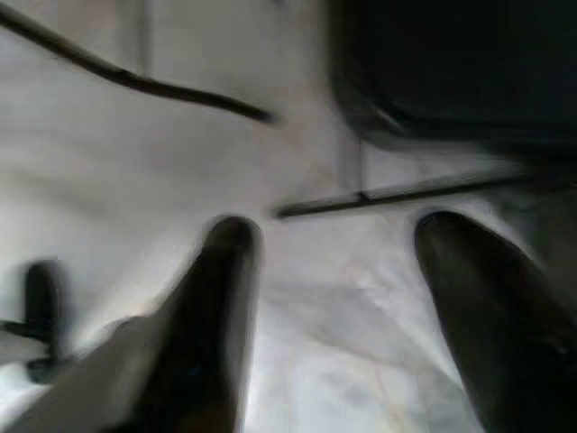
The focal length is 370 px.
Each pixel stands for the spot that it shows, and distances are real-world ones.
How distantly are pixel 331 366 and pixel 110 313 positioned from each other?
390 millimetres

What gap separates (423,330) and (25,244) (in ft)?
2.31

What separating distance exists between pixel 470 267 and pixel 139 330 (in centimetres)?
6.6

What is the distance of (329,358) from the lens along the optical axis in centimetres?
65.1

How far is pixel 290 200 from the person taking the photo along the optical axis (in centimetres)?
65.8

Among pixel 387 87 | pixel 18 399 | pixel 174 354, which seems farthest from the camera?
pixel 18 399

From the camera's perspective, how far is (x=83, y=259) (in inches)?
23.58

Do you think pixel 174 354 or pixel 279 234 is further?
pixel 279 234

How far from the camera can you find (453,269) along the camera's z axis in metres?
0.08

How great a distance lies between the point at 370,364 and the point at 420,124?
0.53 m

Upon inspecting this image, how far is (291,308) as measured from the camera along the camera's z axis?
2.128ft

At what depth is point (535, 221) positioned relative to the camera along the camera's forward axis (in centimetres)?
75.7

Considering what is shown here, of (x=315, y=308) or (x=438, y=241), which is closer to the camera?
(x=438, y=241)

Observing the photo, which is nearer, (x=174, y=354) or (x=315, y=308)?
(x=174, y=354)

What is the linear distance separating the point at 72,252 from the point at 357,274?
0.49m

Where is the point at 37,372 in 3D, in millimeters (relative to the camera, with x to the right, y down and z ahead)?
(-402, 254, 576)

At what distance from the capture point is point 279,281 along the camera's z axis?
0.65 metres

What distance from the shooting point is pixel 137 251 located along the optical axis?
61.2cm

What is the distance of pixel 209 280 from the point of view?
70 millimetres

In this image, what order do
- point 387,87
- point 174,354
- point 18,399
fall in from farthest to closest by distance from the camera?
point 18,399 → point 387,87 → point 174,354

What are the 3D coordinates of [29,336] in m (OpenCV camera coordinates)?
(-0.406, 0.194, 0.563)

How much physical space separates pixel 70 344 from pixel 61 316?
48 mm

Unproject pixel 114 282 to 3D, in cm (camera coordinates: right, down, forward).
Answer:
(-29.2, 11.8, 60.4)
